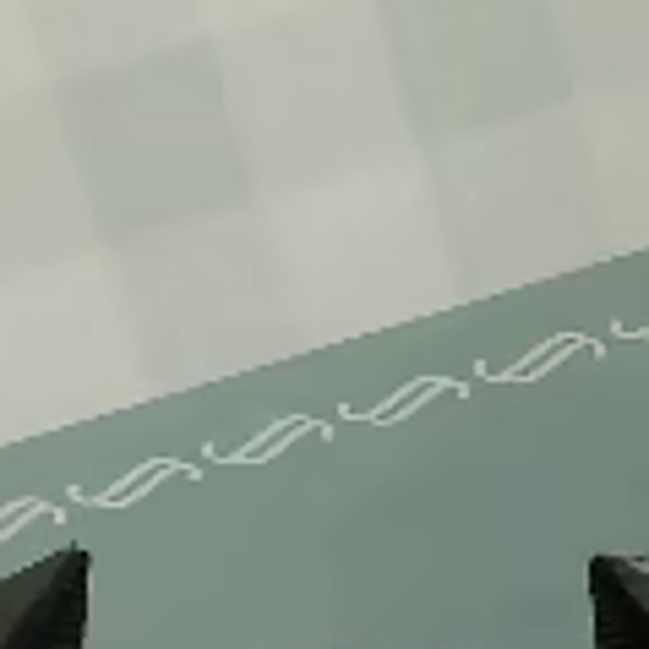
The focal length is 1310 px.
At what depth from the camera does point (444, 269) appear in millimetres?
318

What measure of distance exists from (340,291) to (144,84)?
2.64 inches

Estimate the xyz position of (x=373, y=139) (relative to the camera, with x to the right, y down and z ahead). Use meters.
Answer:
(0.012, -0.044, 0.314)

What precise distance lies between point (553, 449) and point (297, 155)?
0.315ft

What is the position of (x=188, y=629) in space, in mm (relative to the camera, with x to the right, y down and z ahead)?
(-34, 77, 329)

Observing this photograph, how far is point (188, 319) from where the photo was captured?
319 mm

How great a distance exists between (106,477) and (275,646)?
2.39 inches

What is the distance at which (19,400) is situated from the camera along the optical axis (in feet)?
1.053

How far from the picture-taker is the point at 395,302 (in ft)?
1.047

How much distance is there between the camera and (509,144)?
31.4cm

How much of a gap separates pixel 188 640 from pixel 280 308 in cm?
8.8

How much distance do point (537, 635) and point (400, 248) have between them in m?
0.105

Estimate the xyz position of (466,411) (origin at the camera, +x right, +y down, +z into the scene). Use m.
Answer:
(0.035, 0.022, 0.323)

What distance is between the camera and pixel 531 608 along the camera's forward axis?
0.329 meters

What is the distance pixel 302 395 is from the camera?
32.2 centimetres

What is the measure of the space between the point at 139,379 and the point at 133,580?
0.169 ft

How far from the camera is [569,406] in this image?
1.059 feet

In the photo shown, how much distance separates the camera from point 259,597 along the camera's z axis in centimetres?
32.8
